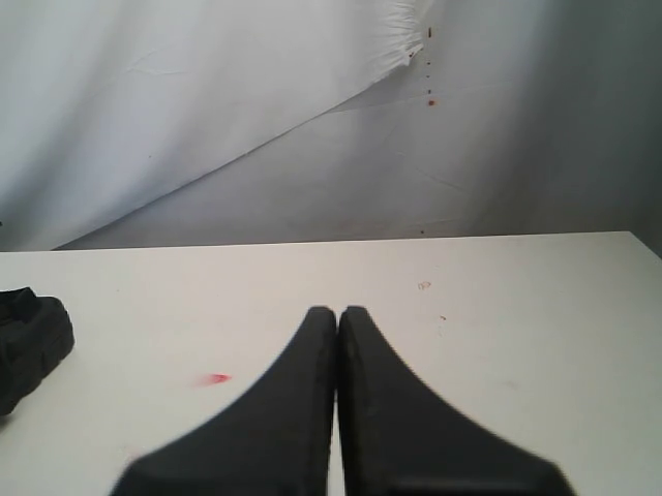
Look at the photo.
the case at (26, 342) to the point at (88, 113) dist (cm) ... 58.3
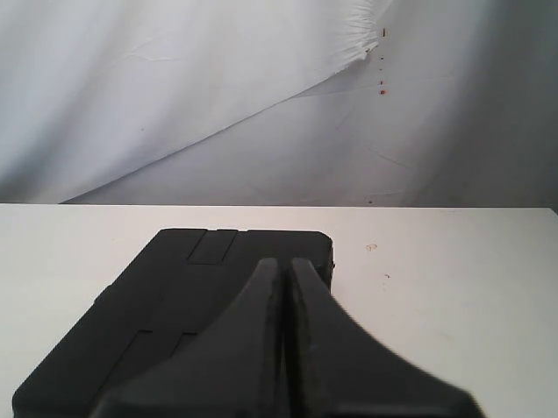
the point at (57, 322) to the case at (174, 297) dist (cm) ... 15.0
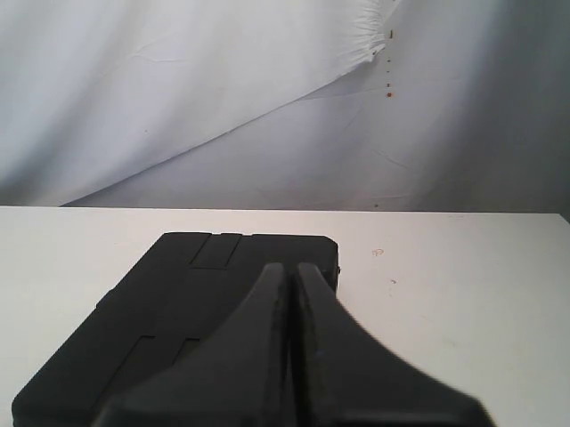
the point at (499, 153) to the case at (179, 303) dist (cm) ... 74.2
